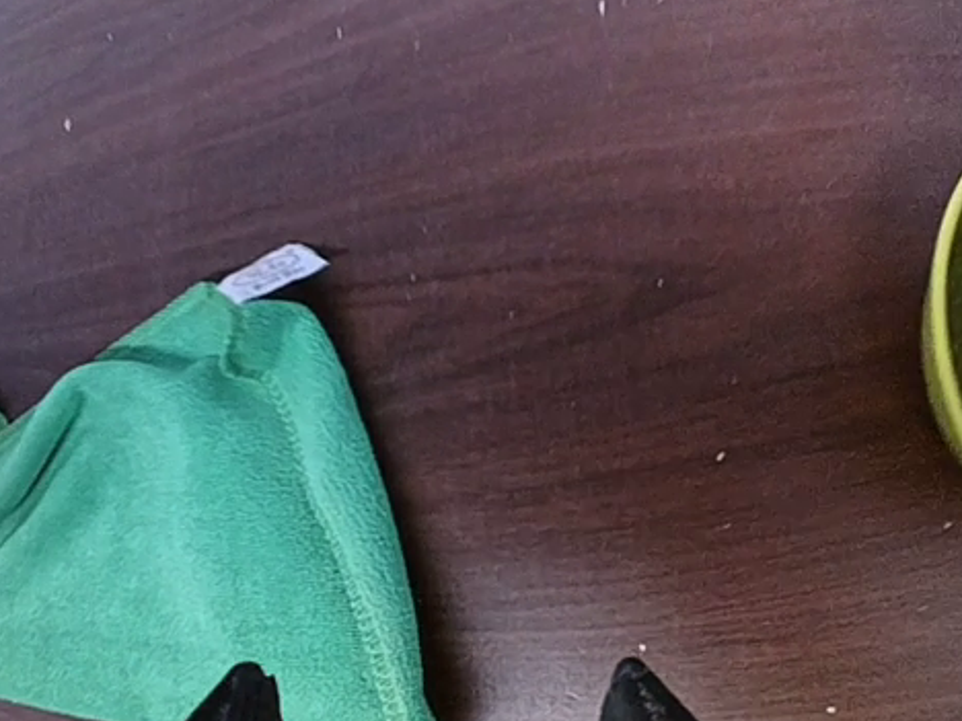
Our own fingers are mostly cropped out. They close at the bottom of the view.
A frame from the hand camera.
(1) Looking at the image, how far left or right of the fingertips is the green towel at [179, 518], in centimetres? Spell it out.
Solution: nine centimetres to the left
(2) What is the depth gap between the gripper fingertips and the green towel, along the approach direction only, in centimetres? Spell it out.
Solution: twelve centimetres
